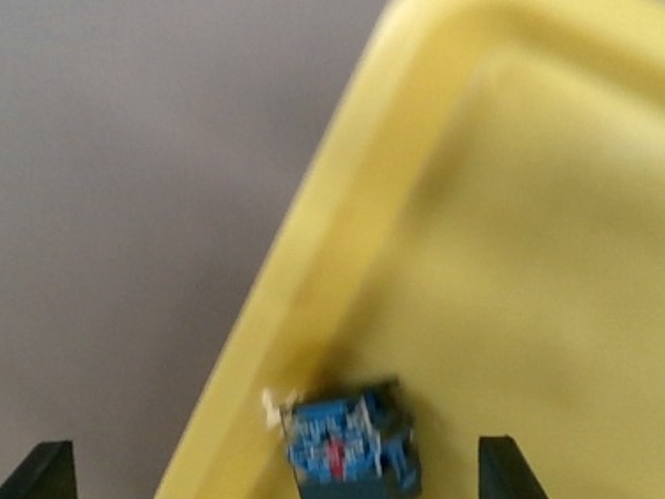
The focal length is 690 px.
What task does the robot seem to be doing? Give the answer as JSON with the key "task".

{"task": "picking up or placing a small object at the yellow tray"}

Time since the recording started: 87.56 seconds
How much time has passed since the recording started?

87.56 seconds have passed since the recording started.

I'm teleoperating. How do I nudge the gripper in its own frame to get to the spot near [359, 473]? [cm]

right by 2.3 centimeters; down by 3.2 centimeters; forward by 4.8 centimeters

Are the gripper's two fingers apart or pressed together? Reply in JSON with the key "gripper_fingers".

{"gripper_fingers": "apart"}

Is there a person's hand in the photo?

No, there is no person's hand in view.

